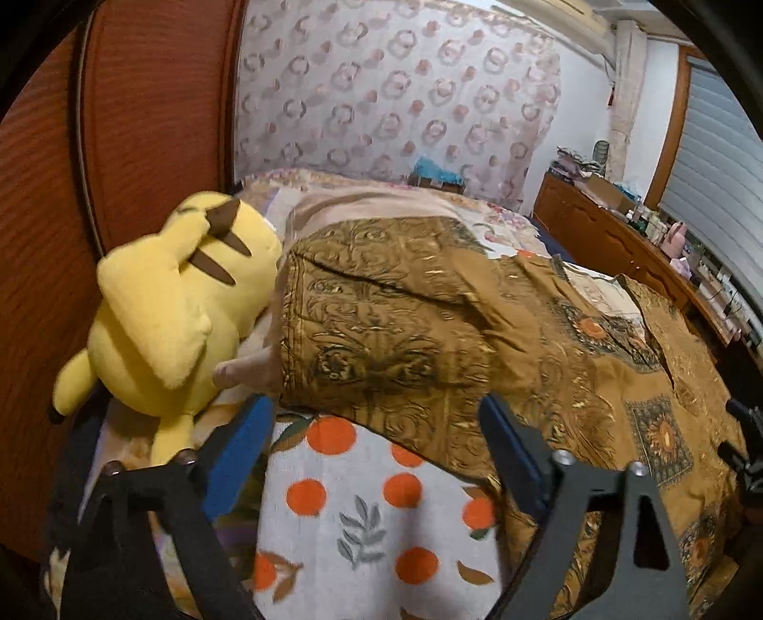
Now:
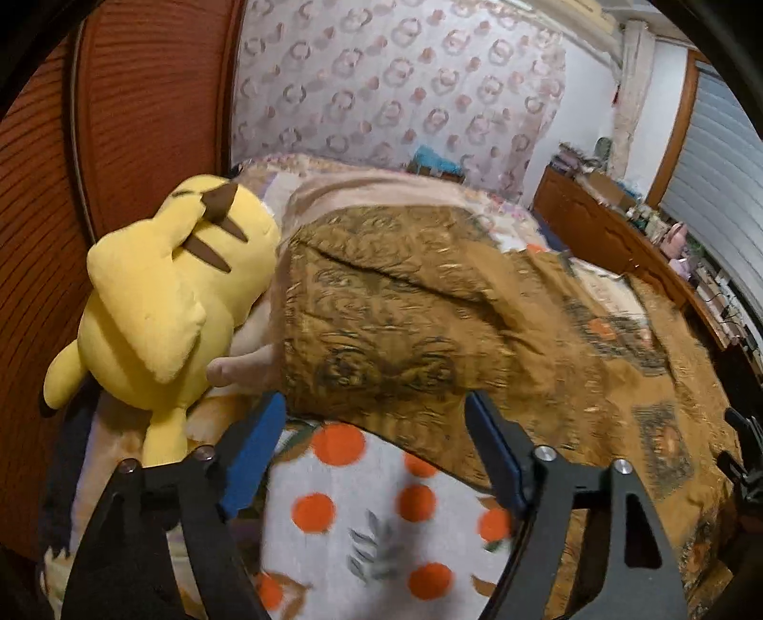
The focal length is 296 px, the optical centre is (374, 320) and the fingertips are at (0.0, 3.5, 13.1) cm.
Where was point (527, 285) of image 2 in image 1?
[516, 289]
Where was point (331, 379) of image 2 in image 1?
[323, 374]
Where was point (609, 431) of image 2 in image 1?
[597, 425]
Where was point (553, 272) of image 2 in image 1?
[544, 275]
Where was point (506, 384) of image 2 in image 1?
[487, 379]
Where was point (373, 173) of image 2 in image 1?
[370, 187]
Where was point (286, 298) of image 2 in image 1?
[283, 305]
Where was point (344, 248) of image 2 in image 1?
[337, 259]
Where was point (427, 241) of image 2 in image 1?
[414, 250]
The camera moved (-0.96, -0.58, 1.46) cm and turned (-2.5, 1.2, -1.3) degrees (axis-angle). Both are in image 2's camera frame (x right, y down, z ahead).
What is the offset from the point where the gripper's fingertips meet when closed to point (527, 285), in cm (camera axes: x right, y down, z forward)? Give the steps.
In image 1: (516, 289)
Lens distortion: too large to triangulate
Estimated depth ≈ 23.2 cm
Right of the camera ≈ 13.4 cm
Down from the camera ≈ -3.0 cm
Offset = (right, down, depth) - fingertips = (13.4, -3.0, 23.2) - (0.0, 3.5, 13.1) = (13.4, -6.5, 10.1) cm
Between the fingers? no
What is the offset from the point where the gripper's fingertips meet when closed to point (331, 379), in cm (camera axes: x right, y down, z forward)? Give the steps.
In image 1: (323, 374)
Lens distortion: small
With the camera's turn undone = (323, 374) rotated by (2.5, -1.2, 1.3) degrees = (316, 360)
Parallax in y = 360 - 379 = -19 px
Pixels from centre = 360 - 320 = 40 px
Depth = (focal length * move down - pixels from centre * move ahead) / parallax = (296 * (-0.58) - 40 * 1.46) / (-19) = (-171.68 - 58.4) / (-19) = -230.08 / (-19) = 12.1 cm
Right of the camera = (x - centre x) * depth / focal length = (331 - 374) * 12.1 / 296 = -1.8 cm
Down from the camera = (y - centre y) * depth / focal length = (379 - 320) * 12.1 / 296 = 2.4 cm
Offset = (right, down, depth) - fingertips = (-1.8, 2.4, 12.1) - (0.0, 3.5, 13.1) = (-1.8, -1.1, -1.0) cm
Between the fingers? maybe
